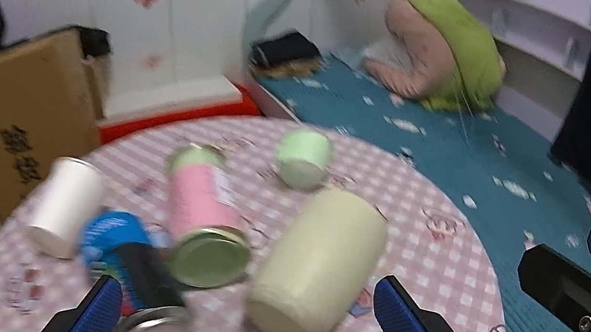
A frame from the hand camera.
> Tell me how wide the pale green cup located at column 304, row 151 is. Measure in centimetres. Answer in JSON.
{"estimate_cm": 5.8}
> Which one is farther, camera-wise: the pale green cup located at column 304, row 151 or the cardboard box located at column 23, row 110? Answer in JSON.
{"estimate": "cardboard box"}
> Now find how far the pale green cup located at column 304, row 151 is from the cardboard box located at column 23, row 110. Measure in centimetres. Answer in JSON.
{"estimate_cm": 91.4}
